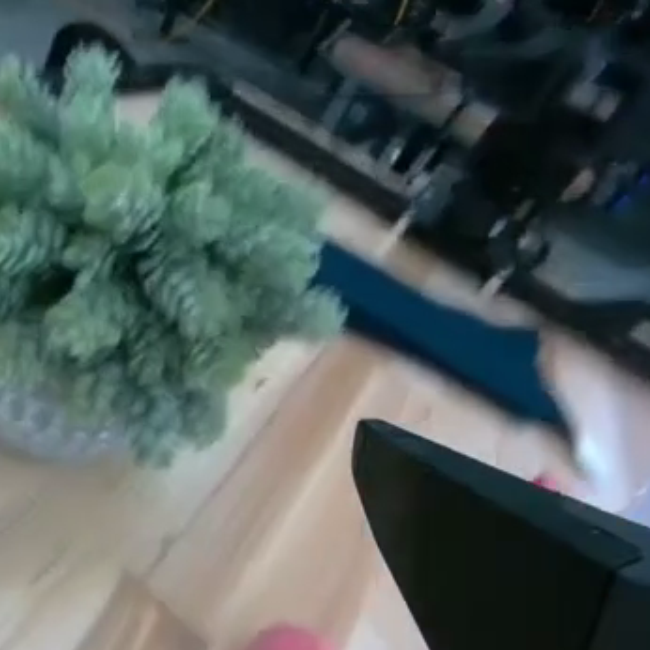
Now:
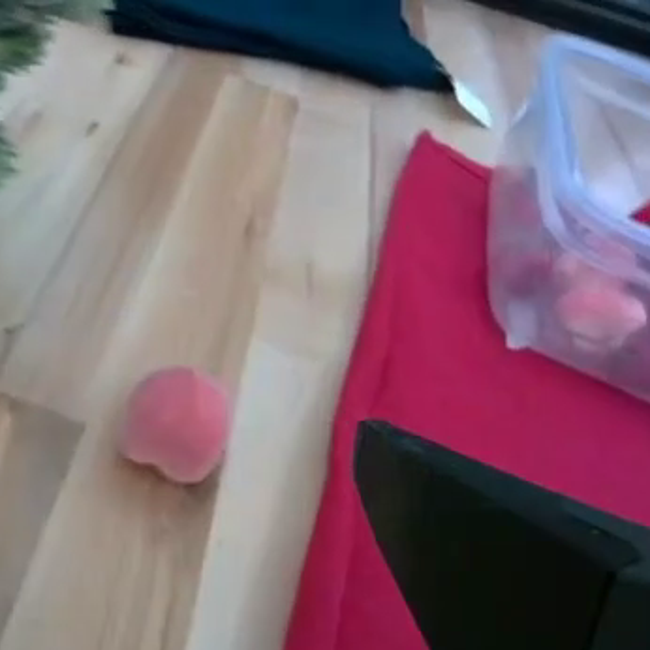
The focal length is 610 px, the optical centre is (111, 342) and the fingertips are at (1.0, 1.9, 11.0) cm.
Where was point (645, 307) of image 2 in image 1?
out of view
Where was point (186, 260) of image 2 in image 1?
[316, 524]
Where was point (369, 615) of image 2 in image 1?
out of view
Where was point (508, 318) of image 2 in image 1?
out of view
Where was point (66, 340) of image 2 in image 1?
[209, 564]
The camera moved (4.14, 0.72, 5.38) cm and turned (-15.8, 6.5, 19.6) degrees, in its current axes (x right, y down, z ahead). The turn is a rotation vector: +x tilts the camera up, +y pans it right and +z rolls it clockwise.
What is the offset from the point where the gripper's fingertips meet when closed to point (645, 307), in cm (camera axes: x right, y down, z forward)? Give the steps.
Match in image 1: out of view, so can't triangulate
Depth by eye ≈ 20.6 cm
Right of the camera ≈ 18.3 cm
Down from the camera ≈ -1.2 cm
From the fingertips = (right, down, depth) − fingertips = (18.3, -1.2, 20.6) − (1.0, 1.9, 11.0) = (17.3, -3.1, 9.6) cm
Would the fingertips close on that exact spot? no
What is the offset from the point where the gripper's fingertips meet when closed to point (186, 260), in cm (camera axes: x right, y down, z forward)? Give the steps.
Match in image 1: (316, 524)
Lens distortion: small
With the camera's turn undone = (316, 524) rotated by (15.8, -6.5, -19.6) degrees = (256, 288)
Shift in x = 256 − 186 = 70 px
Pixels from centre = 256 − 111 = 145 px
Depth = (focal length × move right − pixels from centre × move ahead) / shift = (610 × 4.14 − 145 × 5.38) / 70 = (2525.4 − 780.1) / 70 = 1745.3 / 70 = 24.9 cm
Right of the camera = (x − centre x) × depth / focal length = (186 − 111) × 24.9 / 610 = 3.1 cm
Down from the camera = (y − centre y) × depth / focal length = (260 − 342) × 24.9 / 610 = -3.3 cm
From the fingertips = (right, down, depth) − fingertips = (3.1, -3.3, 24.9) − (1.0, 1.9, 11.0) = (2.1, -5.2, 13.9) cm
Would the fingertips close on that exact spot? no
